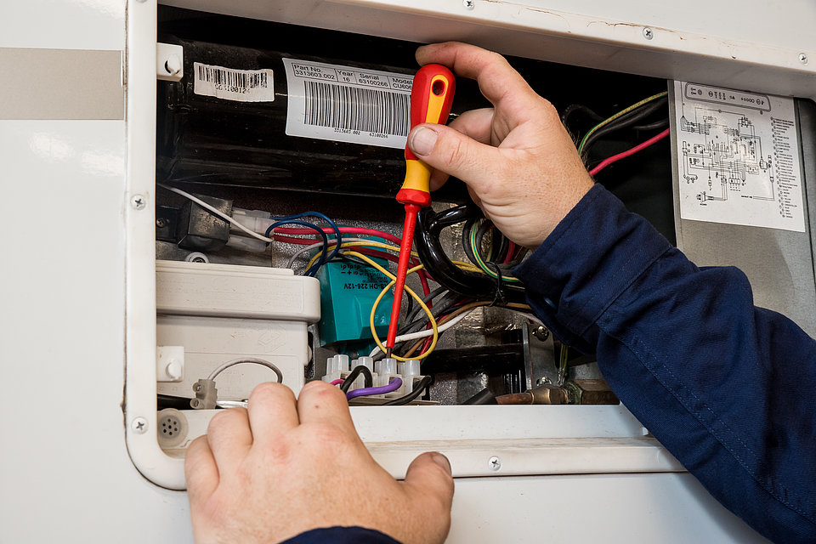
| far object the surface at column 705, row 127 vs the surface at column 684, row 308 | the surface at column 705, row 127 |
| lens-to-screwdriver distance | 27 inches |
| the electrical component at pixel column 235, row 324 vs the surface at column 121, row 141 farther | the electrical component at pixel column 235, row 324 |
| the surface at column 219, row 25 depth value | 31 inches |
